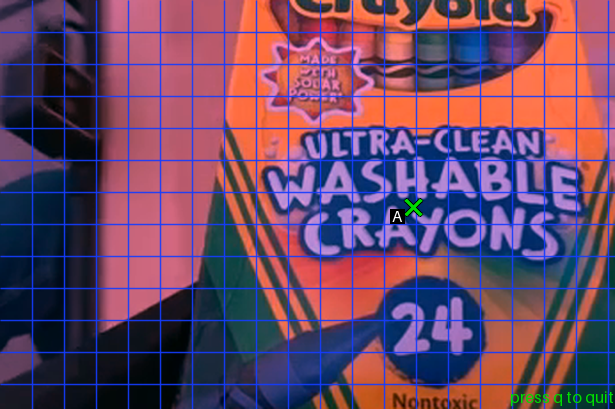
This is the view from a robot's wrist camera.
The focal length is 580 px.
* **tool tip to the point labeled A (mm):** 27
